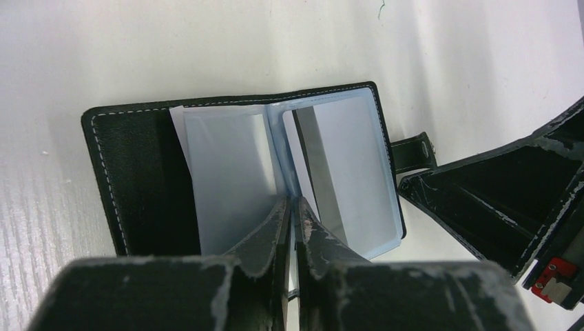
Input: Is the gripper more to the left than the grey card at (319, 176) is? Return a boolean.
Output: true
Input: What's the approach-axis offset to the grey card at (319, 176) from the fingertips in centimetres?
Output: ~1.4 cm
